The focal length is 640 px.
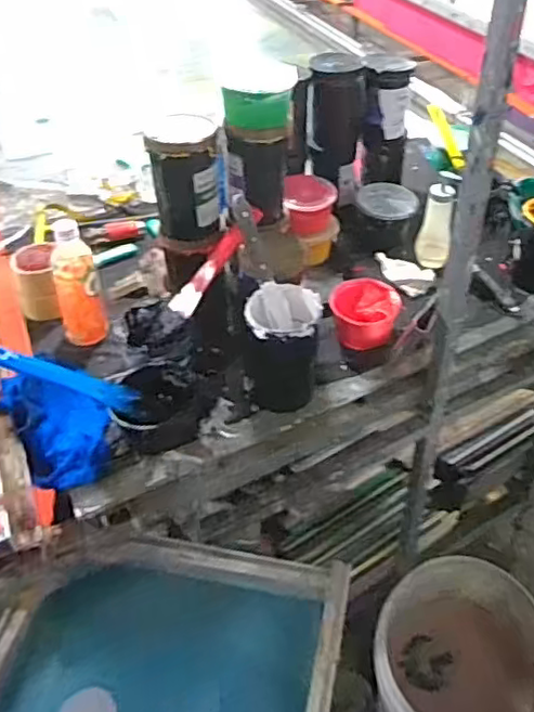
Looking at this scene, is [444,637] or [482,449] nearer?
[444,637]

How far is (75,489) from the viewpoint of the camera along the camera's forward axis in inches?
38.32

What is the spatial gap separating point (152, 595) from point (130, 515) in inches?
4.10

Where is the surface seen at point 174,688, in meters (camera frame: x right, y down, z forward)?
(-0.098, 0.384, 0.923)

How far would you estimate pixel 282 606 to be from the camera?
0.960 meters

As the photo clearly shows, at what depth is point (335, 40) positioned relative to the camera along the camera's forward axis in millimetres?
2152

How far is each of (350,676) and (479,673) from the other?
0.260 meters

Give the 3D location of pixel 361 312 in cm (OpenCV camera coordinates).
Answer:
(16.1, -7.8, 108.9)

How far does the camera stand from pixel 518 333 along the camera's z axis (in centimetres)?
114.5

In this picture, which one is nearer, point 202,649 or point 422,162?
point 202,649

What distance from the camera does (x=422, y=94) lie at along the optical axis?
1839 mm

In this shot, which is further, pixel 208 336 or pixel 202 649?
pixel 208 336

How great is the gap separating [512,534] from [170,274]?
118.2 cm

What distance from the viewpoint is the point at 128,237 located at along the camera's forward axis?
1322 millimetres

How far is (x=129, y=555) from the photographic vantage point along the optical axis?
3.285 feet

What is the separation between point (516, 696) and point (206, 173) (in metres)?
1.186

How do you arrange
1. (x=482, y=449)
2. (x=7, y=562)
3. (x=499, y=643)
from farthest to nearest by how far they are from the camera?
(x=482, y=449), (x=499, y=643), (x=7, y=562)

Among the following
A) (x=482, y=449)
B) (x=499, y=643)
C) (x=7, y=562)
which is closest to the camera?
(x=7, y=562)

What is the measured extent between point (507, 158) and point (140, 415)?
102.3cm

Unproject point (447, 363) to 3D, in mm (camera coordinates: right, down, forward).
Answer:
(289, 8, 1021)

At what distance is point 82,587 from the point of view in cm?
98.7

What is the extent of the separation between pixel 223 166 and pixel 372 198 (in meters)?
0.383

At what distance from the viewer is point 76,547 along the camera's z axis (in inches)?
38.31
